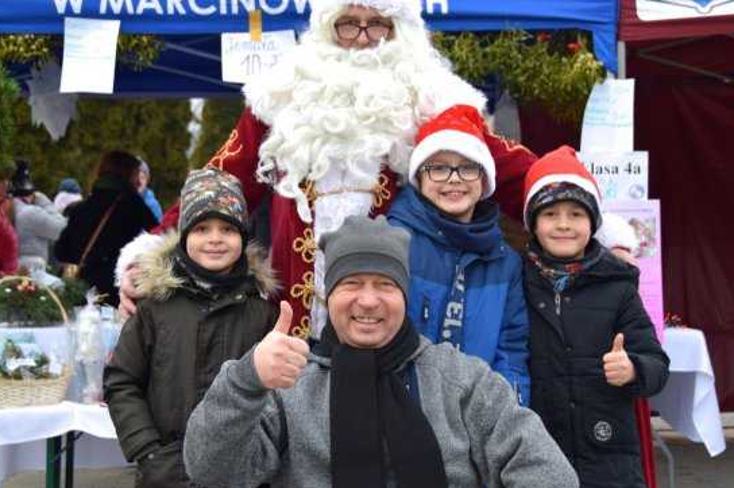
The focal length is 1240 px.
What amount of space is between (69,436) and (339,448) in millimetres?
3839

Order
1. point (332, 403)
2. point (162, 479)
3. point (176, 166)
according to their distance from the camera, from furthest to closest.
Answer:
point (176, 166)
point (162, 479)
point (332, 403)

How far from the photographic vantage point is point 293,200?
3.49 metres

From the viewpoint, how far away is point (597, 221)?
127 inches

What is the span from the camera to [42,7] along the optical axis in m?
5.38

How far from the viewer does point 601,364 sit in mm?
3100

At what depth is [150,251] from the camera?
11.0ft

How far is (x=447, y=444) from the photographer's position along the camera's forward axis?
2.38 m

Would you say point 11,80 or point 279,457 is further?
point 11,80

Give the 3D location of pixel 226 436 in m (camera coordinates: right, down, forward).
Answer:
(-0.26, 0.35, 2.25)

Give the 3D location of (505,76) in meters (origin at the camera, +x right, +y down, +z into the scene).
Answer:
(0.62, -0.75, 5.53)

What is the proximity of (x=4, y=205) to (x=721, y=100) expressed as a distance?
4639 millimetres

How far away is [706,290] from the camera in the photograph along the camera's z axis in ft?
25.7

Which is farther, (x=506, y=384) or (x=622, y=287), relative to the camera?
(x=622, y=287)

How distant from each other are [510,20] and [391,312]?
3.33 m

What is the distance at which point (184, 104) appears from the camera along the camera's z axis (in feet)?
73.3

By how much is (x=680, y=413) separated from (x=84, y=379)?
2.88m

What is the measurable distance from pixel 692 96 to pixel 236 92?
3.22 m

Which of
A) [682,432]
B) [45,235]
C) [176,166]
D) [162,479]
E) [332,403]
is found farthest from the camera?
[176,166]

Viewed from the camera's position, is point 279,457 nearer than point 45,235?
Yes

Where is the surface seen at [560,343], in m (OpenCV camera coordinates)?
(0.49, 0.25, 3.11)

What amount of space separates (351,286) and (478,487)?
0.48 meters

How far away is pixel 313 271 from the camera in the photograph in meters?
3.49
